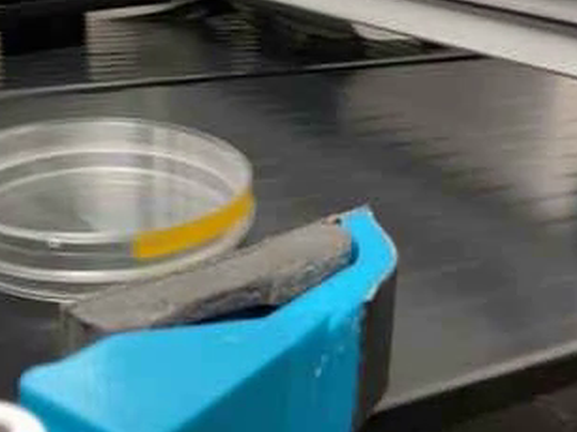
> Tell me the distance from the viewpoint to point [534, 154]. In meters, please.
around 0.354 meters
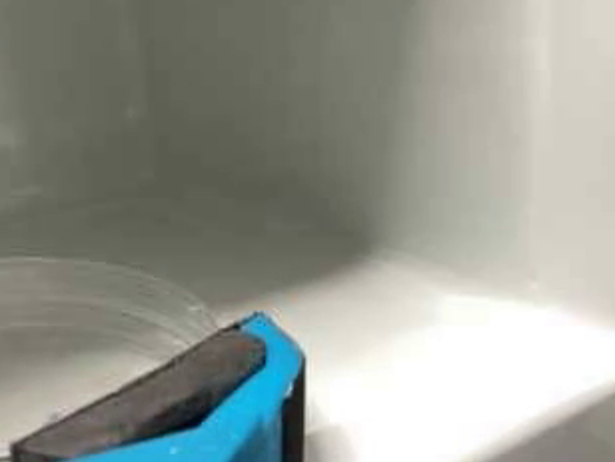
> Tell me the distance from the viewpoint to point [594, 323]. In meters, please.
around 0.225 meters
